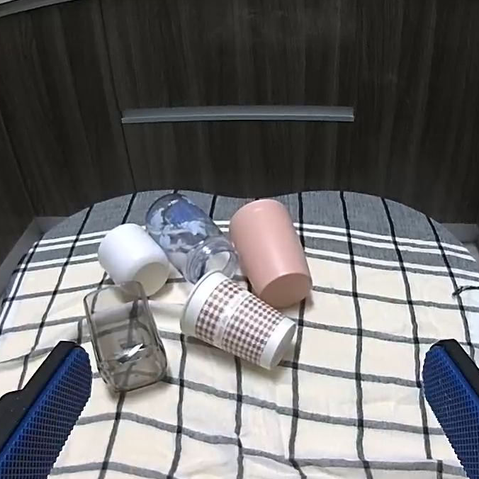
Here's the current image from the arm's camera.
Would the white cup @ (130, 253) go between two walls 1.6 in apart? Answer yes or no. No.
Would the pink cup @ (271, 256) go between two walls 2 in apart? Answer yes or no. No.
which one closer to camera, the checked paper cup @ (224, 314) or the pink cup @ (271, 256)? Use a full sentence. Looking at the checked paper cup @ (224, 314) and the pink cup @ (271, 256), the camera sits closer to the checked paper cup.
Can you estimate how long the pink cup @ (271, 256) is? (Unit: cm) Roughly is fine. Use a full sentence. Measured along its longest side, the pink cup @ (271, 256) is about 13 cm.
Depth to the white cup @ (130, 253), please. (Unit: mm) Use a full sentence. The range from the camera to the white cup @ (130, 253) is 462 mm.
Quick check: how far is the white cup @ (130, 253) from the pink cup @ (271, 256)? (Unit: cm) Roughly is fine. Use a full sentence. The segment joining the white cup @ (130, 253) and the pink cup @ (271, 256) has a length of 15 cm.
